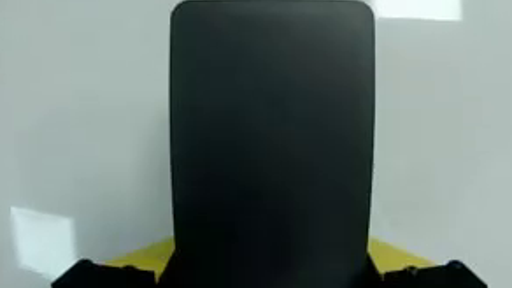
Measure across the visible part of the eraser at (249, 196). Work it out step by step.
Real size: about 4.9 cm
Edges: (172, 196), (370, 196)
Size in the image = 370 - 172 = 198 px
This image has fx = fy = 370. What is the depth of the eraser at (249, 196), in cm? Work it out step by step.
Distance = focal length * real size / size in the image = 370 * 4.9 / 198 = 9.2 cm
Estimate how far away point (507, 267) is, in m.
0.154
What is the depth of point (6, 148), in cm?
17.7
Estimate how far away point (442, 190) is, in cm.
15.9
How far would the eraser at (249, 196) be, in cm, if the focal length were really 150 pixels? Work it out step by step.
Distance = focal length * real size / size in the image = 150 * 4.9 / 198 = 3.7 cm
